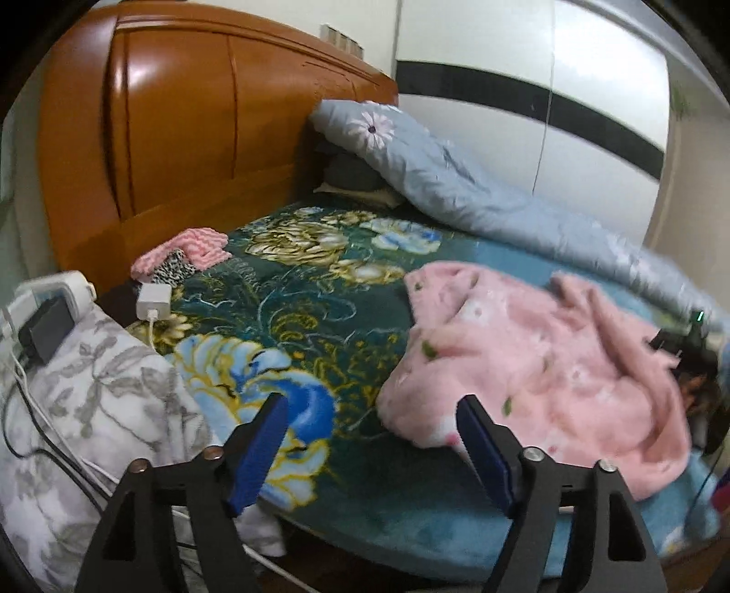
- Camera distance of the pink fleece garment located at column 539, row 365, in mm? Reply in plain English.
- The pink fleece garment located at column 539, row 365 appears at a camera distance of 280 mm.
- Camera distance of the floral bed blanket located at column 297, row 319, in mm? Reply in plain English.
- The floral bed blanket located at column 297, row 319 appears at a camera distance of 345 mm.
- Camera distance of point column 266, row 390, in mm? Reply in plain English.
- Point column 266, row 390 appears at a camera distance of 250 mm.
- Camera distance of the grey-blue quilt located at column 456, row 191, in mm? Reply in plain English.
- The grey-blue quilt located at column 456, row 191 appears at a camera distance of 686 mm.
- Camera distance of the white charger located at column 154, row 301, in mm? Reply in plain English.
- The white charger located at column 154, row 301 appears at a camera distance of 288 mm.
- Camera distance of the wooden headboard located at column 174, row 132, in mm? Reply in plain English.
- The wooden headboard located at column 174, row 132 appears at a camera distance of 336 mm.
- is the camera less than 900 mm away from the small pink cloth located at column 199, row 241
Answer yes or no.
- yes
